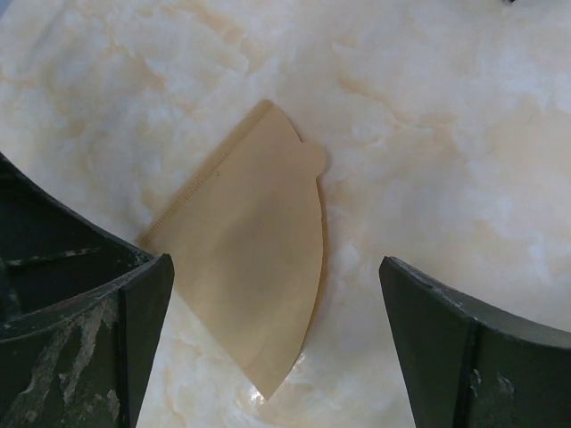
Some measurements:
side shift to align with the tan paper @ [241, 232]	left: 2 cm
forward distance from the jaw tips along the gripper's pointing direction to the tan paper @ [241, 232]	4 cm
